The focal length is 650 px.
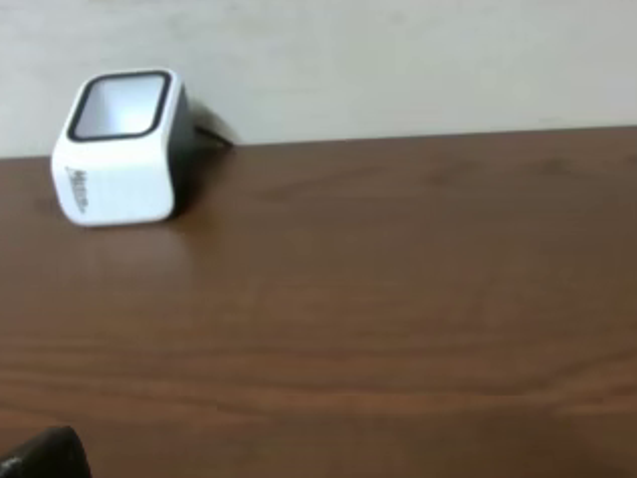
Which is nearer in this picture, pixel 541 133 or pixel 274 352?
pixel 274 352

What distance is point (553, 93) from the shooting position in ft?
1.83

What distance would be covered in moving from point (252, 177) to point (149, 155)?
0.10 metres

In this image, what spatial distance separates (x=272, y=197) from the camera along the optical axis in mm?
532

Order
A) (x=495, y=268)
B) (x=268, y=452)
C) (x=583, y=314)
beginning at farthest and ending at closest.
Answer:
(x=495, y=268)
(x=583, y=314)
(x=268, y=452)

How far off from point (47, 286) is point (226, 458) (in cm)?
21.9

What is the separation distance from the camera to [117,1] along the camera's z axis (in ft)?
1.91

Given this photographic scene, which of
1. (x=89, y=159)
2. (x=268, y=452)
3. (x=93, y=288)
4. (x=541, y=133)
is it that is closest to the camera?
(x=268, y=452)

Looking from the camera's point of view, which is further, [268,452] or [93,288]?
[93,288]

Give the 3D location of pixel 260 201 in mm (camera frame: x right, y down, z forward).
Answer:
(-44, -29, 528)

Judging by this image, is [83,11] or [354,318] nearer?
[354,318]

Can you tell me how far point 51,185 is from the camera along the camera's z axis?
60.6cm

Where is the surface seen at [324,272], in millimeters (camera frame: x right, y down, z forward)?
(5, 22, 431)

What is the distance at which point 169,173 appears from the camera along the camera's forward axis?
0.50m

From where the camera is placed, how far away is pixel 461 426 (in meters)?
0.30

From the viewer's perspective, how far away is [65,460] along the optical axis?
0.09 m

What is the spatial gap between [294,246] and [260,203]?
75mm

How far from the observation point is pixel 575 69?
1.784ft

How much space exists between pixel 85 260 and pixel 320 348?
21.0cm

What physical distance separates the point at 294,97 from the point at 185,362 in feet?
1.00

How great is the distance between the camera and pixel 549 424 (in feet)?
0.96

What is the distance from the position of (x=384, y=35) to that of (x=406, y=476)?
39.3 cm

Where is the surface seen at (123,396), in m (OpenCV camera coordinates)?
(-0.101, 0.083, 0.358)
